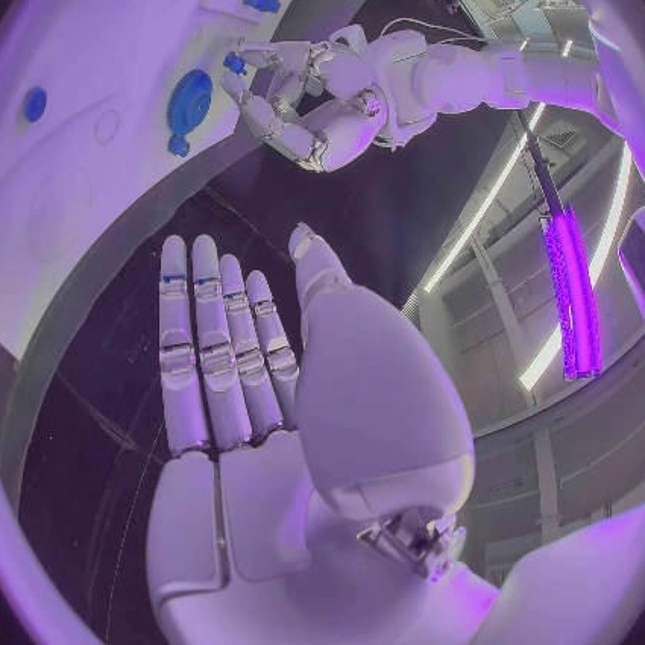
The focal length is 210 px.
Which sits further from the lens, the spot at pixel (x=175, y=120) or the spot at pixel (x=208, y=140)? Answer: the spot at pixel (x=208, y=140)
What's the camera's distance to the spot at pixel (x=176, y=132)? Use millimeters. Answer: 144 mm
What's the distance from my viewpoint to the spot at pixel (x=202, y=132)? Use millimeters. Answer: 208 mm
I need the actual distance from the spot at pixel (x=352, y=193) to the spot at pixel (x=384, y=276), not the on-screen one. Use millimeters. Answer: 461 mm
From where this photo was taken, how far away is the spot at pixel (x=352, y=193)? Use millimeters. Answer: 888 mm
